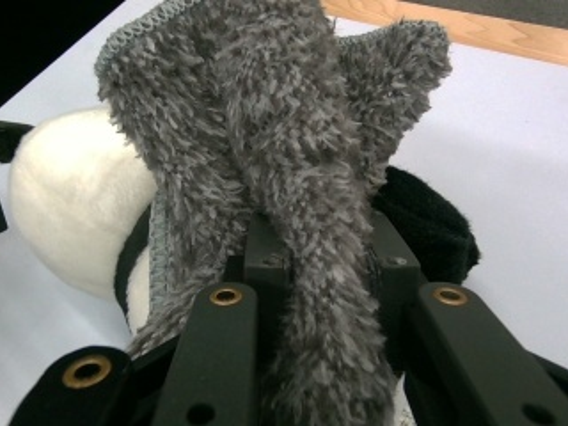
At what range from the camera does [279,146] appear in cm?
9.0

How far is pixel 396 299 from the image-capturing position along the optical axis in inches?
3.02

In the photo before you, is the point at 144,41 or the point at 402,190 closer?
the point at 144,41

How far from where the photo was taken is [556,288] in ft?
0.69

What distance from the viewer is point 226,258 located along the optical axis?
0.10 m

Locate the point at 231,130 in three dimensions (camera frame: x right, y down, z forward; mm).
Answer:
(-13, -21, 99)

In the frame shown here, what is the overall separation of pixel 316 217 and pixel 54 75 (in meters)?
0.47

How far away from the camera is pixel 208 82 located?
106mm

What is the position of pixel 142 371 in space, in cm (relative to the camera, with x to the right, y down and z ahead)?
(-2.3, 2.6, 6.3)

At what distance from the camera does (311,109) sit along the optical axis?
0.295 ft

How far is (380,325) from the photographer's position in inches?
3.04

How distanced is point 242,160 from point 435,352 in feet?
0.20

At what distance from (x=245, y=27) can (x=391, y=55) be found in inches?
1.64

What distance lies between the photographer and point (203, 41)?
104mm

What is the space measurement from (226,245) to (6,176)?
1.195ft

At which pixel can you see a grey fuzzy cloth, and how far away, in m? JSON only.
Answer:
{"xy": [263, 134], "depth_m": 0.092}

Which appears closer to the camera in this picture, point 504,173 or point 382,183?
point 382,183

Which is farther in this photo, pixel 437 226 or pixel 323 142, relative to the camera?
pixel 437 226
